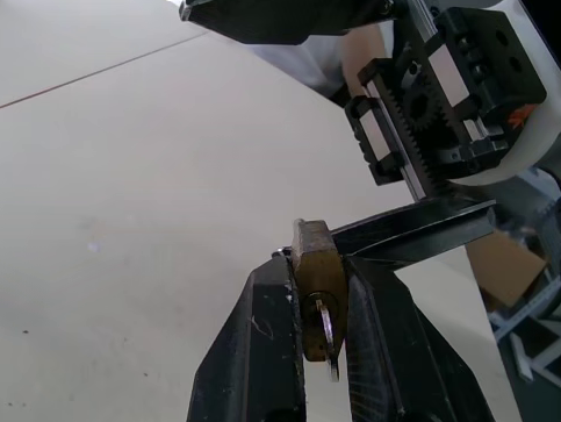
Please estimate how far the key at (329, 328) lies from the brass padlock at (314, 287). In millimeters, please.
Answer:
9
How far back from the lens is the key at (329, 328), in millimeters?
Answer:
87
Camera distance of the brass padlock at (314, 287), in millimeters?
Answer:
92
